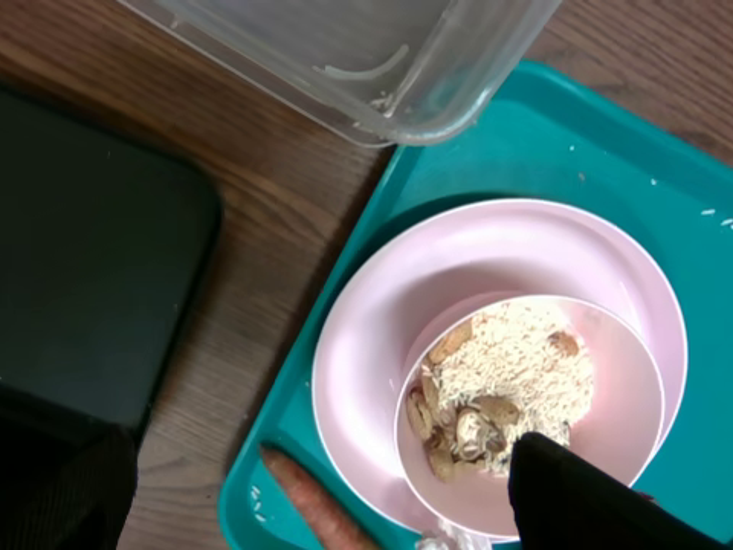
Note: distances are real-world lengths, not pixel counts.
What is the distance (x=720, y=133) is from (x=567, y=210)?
3.63 inches

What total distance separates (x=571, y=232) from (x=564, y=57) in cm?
8.3

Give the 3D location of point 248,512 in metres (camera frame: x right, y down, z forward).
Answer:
(-0.068, 0.136, 0.278)

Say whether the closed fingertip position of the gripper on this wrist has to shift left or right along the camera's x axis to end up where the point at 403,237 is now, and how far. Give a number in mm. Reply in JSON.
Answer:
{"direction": "right", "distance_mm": 25}

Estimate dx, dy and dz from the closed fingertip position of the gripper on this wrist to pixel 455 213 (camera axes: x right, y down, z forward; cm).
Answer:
(4.9, -6.2, 13.6)

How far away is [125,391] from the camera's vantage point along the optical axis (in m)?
0.258

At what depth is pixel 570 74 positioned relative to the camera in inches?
9.57

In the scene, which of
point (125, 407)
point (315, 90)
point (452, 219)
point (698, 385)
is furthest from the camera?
point (698, 385)

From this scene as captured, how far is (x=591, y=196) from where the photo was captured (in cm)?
25.5

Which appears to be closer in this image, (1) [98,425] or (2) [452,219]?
(2) [452,219]

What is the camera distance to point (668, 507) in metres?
0.305

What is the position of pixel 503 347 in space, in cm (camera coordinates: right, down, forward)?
(6.6, 3.5, 24.6)

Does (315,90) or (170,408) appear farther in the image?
(170,408)

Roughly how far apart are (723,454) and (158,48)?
37.4 centimetres

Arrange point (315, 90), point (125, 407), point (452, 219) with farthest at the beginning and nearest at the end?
1. point (125, 407)
2. point (452, 219)
3. point (315, 90)

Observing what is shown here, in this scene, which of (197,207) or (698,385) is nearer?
(197,207)

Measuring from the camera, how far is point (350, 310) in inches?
9.58

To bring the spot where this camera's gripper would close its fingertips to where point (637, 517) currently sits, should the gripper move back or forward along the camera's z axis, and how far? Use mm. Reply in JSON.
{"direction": "back", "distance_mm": 30}

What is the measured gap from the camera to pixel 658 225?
262 millimetres

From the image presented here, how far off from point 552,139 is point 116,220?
216mm

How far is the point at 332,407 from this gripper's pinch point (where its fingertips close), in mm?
165

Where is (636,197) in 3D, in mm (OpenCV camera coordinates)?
(134, -38, 257)

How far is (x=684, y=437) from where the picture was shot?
0.294 metres

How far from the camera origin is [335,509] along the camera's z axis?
27.2 centimetres

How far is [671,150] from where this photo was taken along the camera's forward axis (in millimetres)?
239

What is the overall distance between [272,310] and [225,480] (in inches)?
4.22

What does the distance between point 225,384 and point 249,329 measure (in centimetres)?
3.5
